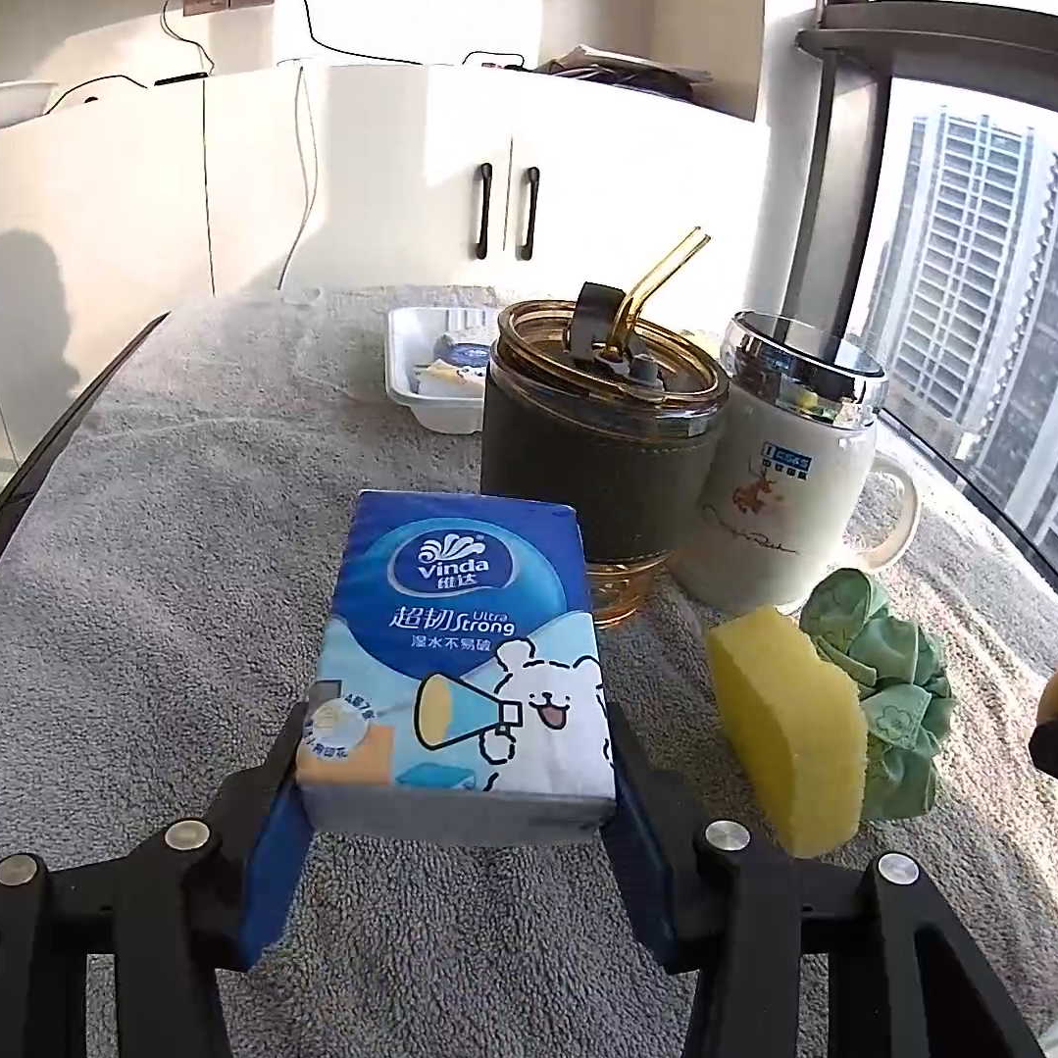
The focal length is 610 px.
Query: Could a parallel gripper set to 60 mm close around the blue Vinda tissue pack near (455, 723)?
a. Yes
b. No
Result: a
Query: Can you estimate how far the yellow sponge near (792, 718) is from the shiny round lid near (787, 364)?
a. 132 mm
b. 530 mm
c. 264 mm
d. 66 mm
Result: a
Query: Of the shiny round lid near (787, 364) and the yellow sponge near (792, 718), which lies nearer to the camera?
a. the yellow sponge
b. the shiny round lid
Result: a
